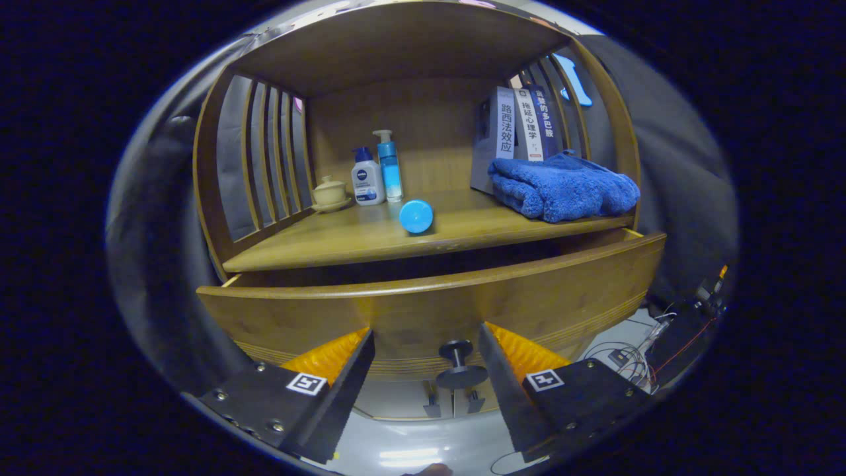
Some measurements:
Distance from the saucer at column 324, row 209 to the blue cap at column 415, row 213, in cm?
31.0 centimeters
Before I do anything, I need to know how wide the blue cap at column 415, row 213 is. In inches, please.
1.2 inches
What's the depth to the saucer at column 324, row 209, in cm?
42.1 centimeters
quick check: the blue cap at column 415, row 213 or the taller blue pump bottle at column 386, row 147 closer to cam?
the blue cap
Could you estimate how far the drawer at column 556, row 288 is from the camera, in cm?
13.7 centimeters
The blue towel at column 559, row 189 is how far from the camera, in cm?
18.4 centimeters
